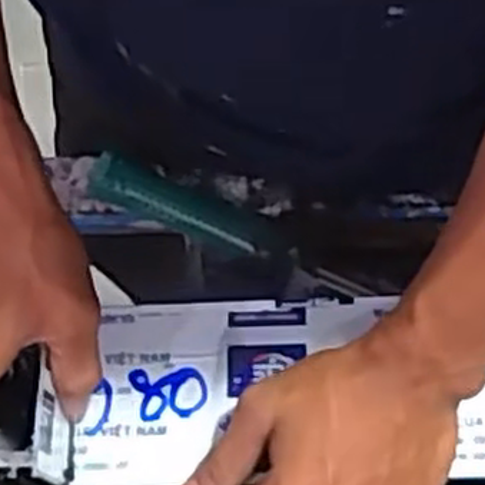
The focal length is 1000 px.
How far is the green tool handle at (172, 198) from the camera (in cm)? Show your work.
Endpoints: (87, 172), (280, 244)
Real span ~ 12.3 cm
Span in pixels = sqrt((280 - 87)**2 + (244 - 172)**2) = 206 px
Depth = focal length * real span / span in pixels = 1000 * 12.3 / 206 = 59.7 cm
